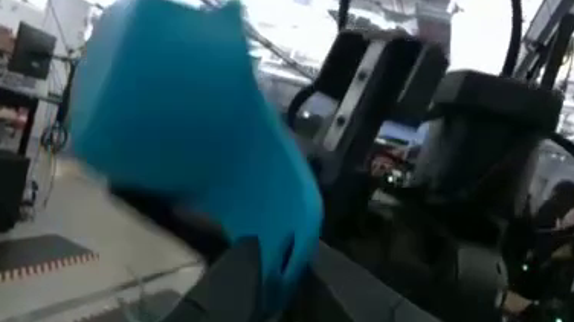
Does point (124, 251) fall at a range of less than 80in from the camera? No
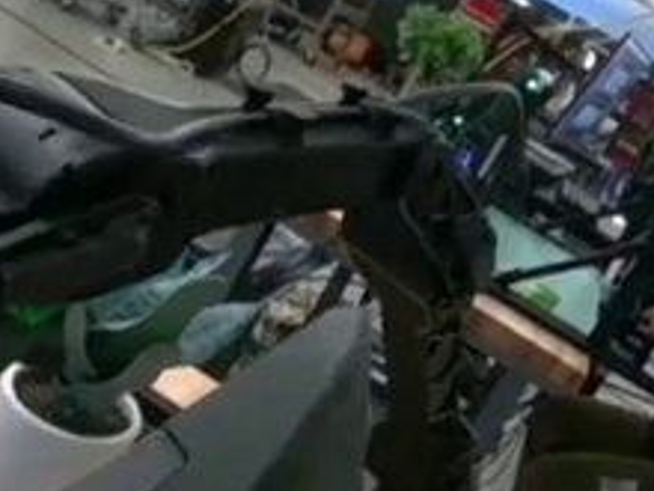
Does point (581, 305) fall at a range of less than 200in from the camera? Yes
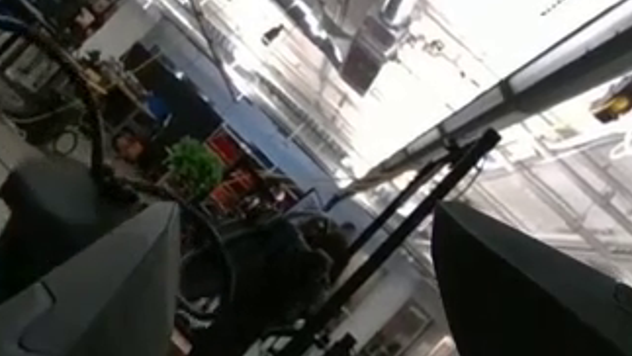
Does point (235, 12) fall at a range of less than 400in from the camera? Yes
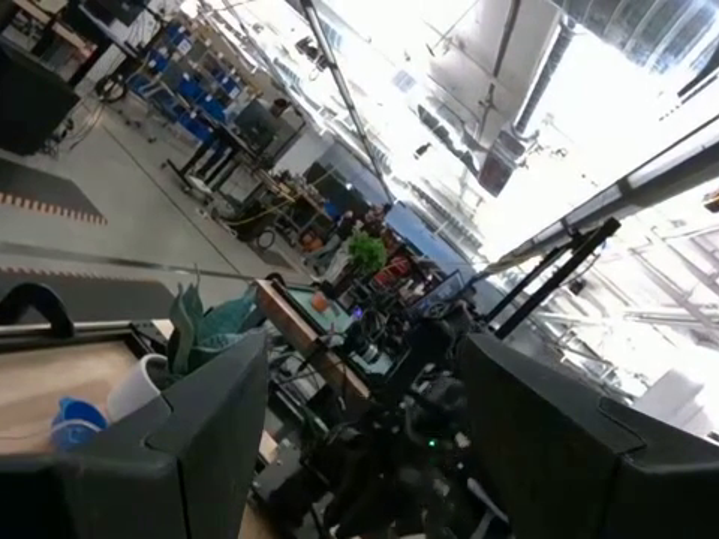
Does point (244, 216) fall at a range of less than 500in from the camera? Yes
